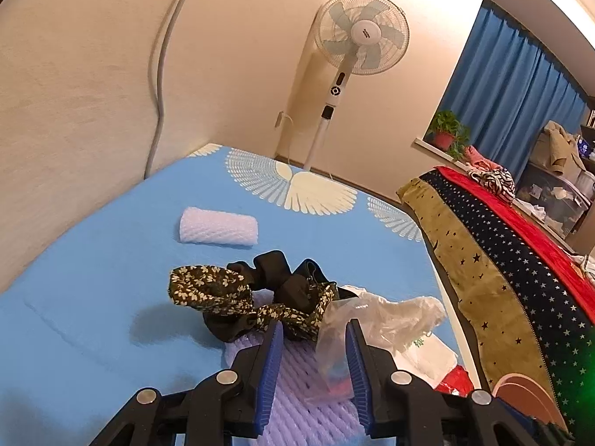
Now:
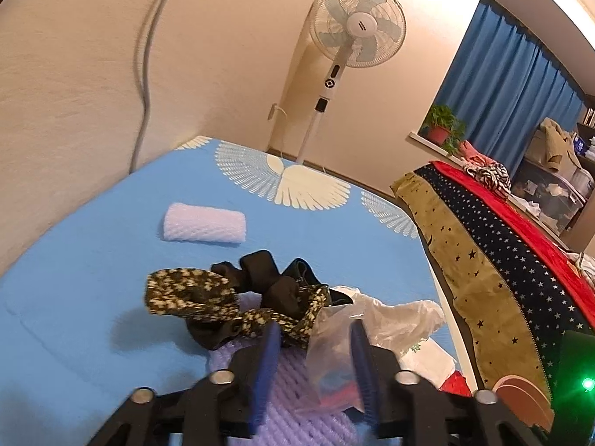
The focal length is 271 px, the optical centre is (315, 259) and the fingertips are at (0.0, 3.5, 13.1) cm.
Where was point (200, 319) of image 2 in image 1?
[218, 312]
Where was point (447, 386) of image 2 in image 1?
[448, 379]
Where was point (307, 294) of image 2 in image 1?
[317, 292]
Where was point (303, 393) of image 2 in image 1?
[312, 383]
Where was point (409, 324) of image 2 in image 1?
[412, 318]
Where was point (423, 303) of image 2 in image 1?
[425, 298]
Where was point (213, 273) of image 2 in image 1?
[229, 270]
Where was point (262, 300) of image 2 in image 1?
[274, 297]
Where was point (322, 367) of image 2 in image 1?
[331, 358]
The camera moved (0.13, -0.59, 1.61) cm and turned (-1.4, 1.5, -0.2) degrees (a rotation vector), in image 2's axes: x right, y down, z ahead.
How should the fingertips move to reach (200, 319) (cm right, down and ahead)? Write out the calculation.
Same point in image 1: (218, 312)
Lens distortion: too large to triangulate
Depth: about 15.4 cm
Right of the camera: about -7.1 cm
Down from the camera: about 3.7 cm
From the fingertips = (right, down, depth) - fingertips = (-7.1, 3.7, 15.4) - (0.0, 3.5, 13.1) = (-7.1, 0.2, 2.3) cm
If I closed now, would that point be between the fingertips? no
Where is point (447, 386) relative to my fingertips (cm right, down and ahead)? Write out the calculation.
Same point in image 1: (448, 379)
Lens distortion: too large to triangulate
Depth: about 19.1 cm
Right of the camera: about 11.1 cm
Down from the camera: about 10.7 cm
From the fingertips = (right, down, depth) - fingertips = (11.1, 10.7, 19.1) - (0.0, 3.5, 13.1) = (11.1, 7.2, 6.0) cm
If I closed now, would that point be between the fingertips? no
